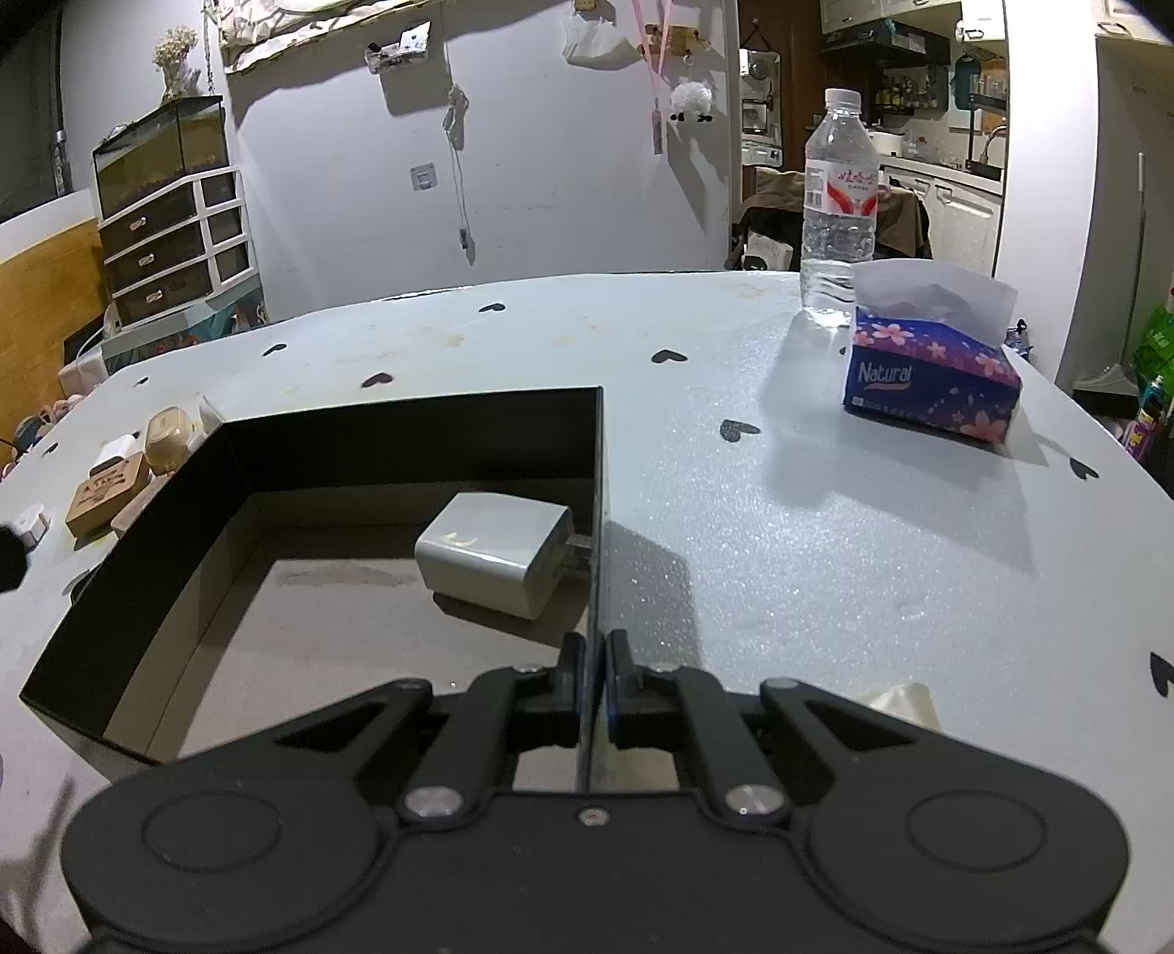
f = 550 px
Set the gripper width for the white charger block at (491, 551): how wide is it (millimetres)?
56 mm
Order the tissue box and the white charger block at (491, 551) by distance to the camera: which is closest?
The white charger block
